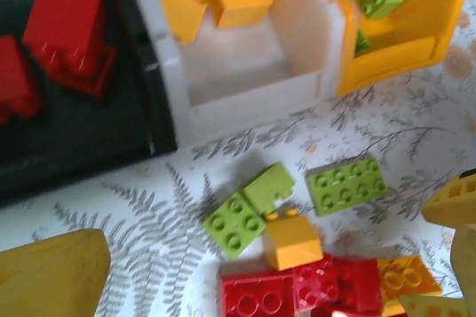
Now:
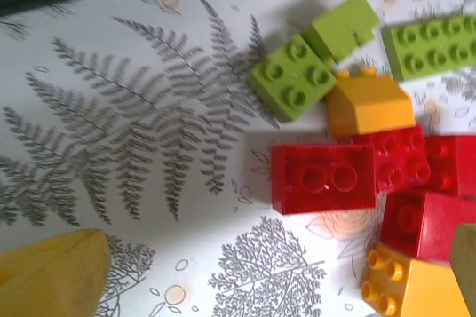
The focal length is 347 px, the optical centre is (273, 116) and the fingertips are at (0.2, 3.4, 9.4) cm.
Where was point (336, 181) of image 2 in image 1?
[265, 306]
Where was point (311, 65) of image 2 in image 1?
[246, 215]
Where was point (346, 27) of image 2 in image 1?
[270, 189]
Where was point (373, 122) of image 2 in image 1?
[291, 259]
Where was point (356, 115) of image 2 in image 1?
[277, 256]
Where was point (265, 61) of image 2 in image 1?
[212, 214]
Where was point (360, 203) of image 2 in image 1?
out of view
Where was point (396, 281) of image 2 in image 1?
out of view
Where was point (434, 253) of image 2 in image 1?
out of view
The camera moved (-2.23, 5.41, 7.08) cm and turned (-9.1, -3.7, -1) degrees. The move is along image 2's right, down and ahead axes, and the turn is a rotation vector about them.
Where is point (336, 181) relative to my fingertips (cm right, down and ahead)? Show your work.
Match in image 1: (265, 306)
Lens distortion: small
With the camera's turn undone = (265, 306) rotated by (9.1, 3.7, 1) degrees = (285, 240)
Parallax in y = 240 - 181 = 59 px
Pixels from centre = 240 - 116 = 124 px
Depth = (focal length * move down - pixels from centre * move ahead) / parallax = (347 * 5.41 - 124 * 7.08) / 59 = (1877.27 - 877.92) / 59 = 999.35 / 59 = 16.9 cm
Right of the camera = (x - centre x) * depth / focal length = (336 - 273) * 16.9 / 347 = 3.1 cm
Down from the camera = (y - centre y) * depth / focal length = (181 - 116) * 16.9 / 347 = 3.2 cm
Offset = (right, down, depth) - fingertips = (3.1, 3.2, 16.9) - (0.2, 3.4, 9.4) = (2.9, -0.2, 7.5) cm
If I closed now, would that point be between the fingertips? no
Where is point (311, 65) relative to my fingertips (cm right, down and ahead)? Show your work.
Match in image 1: (246, 215)
Lens distortion: small
With the camera's turn undone = (246, 215) rotated by (9.1, 3.7, 1) degrees = (268, 157)
Parallax in y = 157 - 65 = 92 px
Pixels from centre = 157 - 116 = 41 px
Depth = (focal length * move down - pixels from centre * move ahead) / parallax = (347 * 5.41 - 41 * 7.08) / 92 = (1877.27 - 290.28) / 92 = 1586.99 / 92 = 17.2 cm
Right of the camera = (x - centre x) * depth / focal length = (311 - 273) * 17.2 / 347 = 1.9 cm
Down from the camera = (y - centre y) * depth / focal length = (65 - 116) * 17.2 / 347 = -2.5 cm
Offset = (right, down, depth) - fingertips = (1.9, -2.5, 17.2) - (0.2, 3.4, 9.4) = (1.7, -5.9, 7.8) cm
If I closed now, would that point be between the fingertips? no
